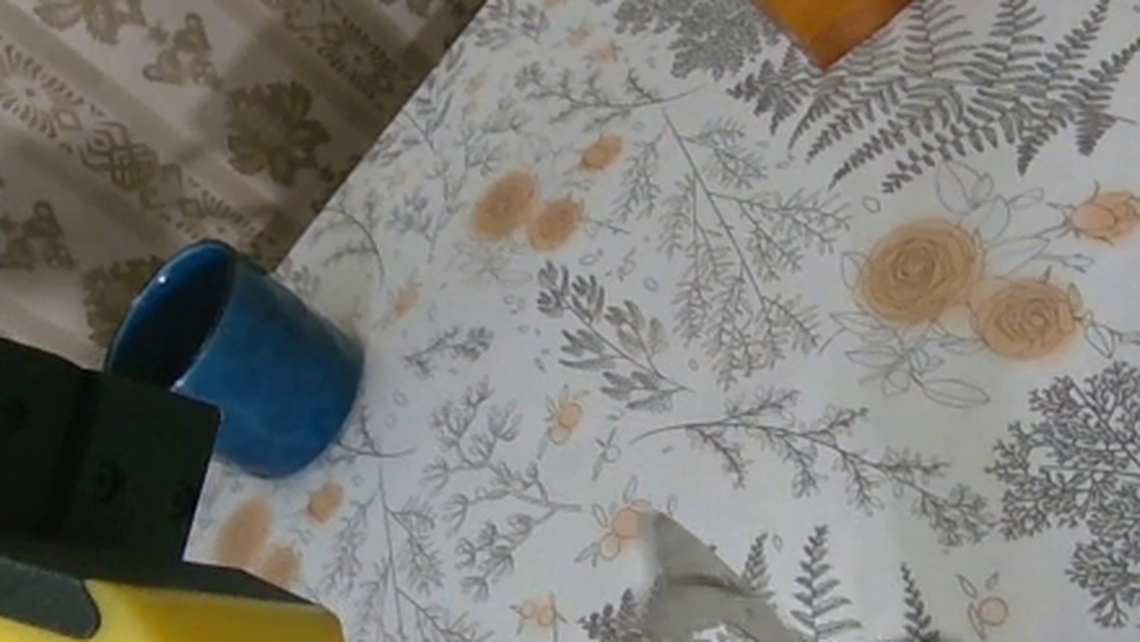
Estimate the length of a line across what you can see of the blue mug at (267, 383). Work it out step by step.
True size ≈ 11.5 cm
Opposite edges: (145, 290), (335, 434)
Size in the image = sqrt((335 - 145)^2 + (434 - 290)^2) = 238 px
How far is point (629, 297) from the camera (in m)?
0.410
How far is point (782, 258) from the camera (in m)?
0.372
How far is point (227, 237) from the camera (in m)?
0.658
